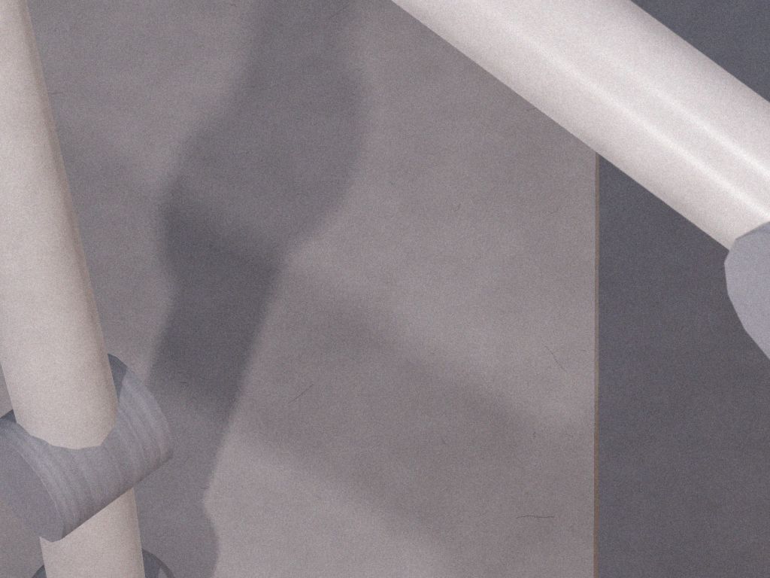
**Depth estimate for the spot at pixel (25, 286), please.**
~101.4cm

**I'm trying to tell which is farther from the camera, the spot at pixel (290, 451) or the spot at pixel (39, 363).**
the spot at pixel (290, 451)

**Depth to the spot at pixel (39, 533), please.**
~110.6cm

**From the spot at pixel (157, 423), how far is the spot at pixel (25, 286)?**
~10.7cm

**Pick the farther one: the spot at pixel (157, 423) or the spot at pixel (356, 283).**
the spot at pixel (356, 283)

**Let me know the depth of the spot at pixel (368, 533).**
~125.7cm

